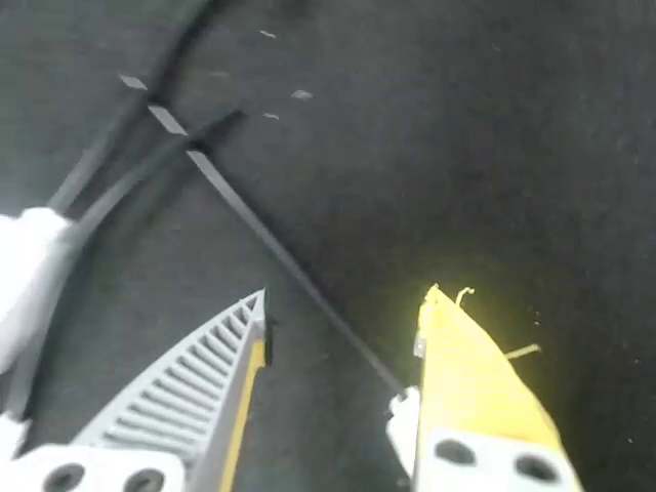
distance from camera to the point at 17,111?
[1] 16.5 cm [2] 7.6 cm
1
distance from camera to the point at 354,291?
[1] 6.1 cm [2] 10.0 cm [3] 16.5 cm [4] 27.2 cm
3
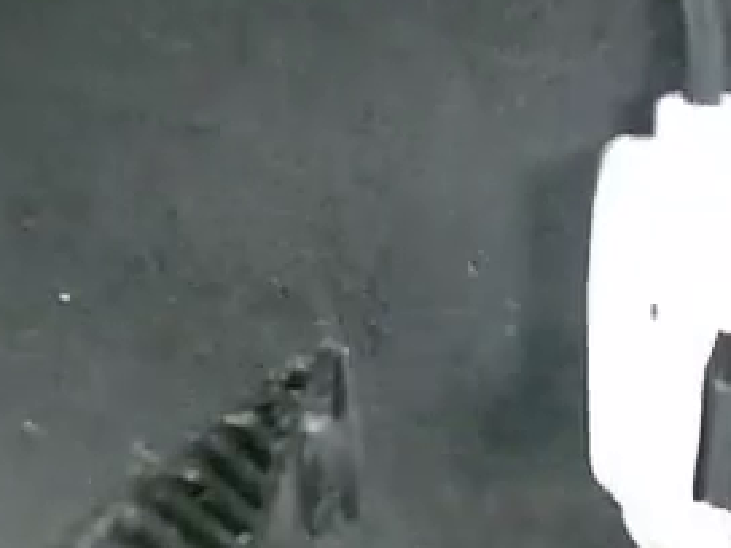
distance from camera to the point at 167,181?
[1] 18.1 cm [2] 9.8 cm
1
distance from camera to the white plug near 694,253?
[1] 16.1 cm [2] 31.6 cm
1
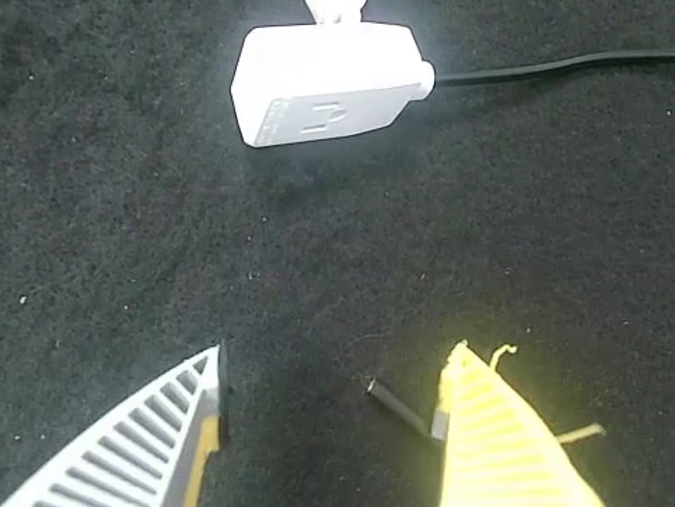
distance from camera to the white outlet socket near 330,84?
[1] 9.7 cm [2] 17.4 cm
2
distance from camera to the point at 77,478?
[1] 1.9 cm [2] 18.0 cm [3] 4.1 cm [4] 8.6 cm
4
